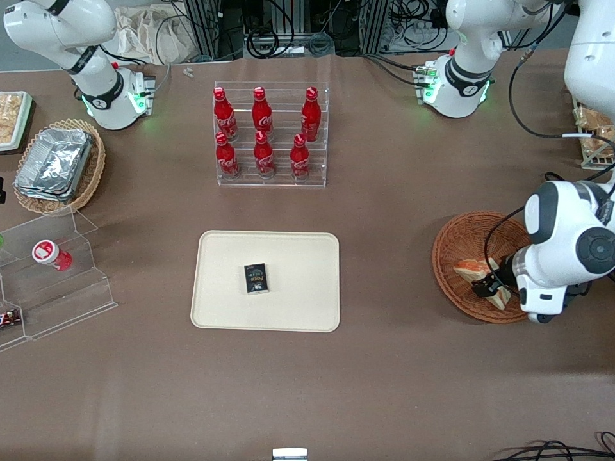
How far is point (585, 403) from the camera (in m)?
0.949
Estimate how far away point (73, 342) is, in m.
1.052
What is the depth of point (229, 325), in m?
1.048
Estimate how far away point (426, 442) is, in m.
0.933
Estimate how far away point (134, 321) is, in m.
1.066
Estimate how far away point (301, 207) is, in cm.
116.7
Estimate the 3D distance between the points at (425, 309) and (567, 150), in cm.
63.5
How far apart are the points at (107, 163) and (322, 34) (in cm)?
134.8
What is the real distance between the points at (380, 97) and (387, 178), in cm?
28.1
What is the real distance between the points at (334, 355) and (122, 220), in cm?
68.0
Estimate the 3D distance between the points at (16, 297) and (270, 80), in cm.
94.9
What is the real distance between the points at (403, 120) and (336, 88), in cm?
22.6
